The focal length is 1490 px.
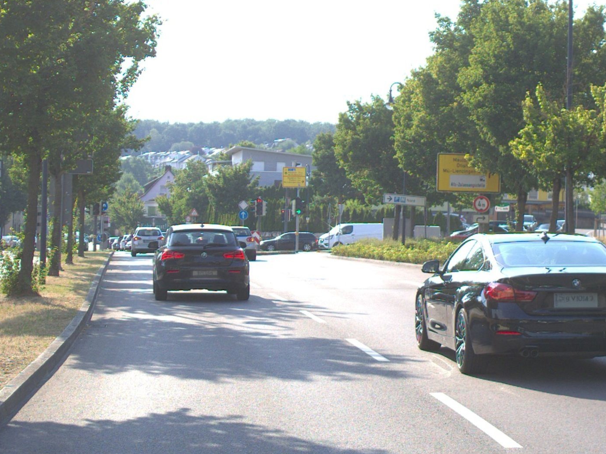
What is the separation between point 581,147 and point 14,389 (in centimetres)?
1719

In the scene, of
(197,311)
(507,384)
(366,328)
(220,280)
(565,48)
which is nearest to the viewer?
(507,384)

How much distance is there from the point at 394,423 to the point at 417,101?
45623 mm

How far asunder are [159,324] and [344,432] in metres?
10.9

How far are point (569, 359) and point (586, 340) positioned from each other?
0.23 meters

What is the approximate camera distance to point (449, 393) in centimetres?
1308

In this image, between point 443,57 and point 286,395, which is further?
point 443,57

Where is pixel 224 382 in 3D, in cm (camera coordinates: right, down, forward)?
(-72, 144, 1379)

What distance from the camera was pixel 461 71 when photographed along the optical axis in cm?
4597

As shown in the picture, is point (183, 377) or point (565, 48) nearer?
point (183, 377)

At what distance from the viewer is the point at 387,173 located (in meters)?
65.7

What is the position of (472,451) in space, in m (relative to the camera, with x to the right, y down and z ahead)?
(1.12, 1.47, 9.82)

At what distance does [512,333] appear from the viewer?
527 inches

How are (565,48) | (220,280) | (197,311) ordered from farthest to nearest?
(565,48) > (220,280) > (197,311)

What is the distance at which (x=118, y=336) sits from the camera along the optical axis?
1938 cm

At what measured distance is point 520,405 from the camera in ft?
39.6

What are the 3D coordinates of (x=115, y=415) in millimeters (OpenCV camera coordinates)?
(-1463, 1457, 11580)

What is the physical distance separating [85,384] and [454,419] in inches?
151

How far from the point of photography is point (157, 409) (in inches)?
469

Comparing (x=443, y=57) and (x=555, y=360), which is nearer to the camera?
(x=555, y=360)

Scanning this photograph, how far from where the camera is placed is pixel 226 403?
12243 millimetres

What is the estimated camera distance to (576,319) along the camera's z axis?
1343 cm

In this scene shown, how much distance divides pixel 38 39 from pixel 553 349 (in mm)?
5531
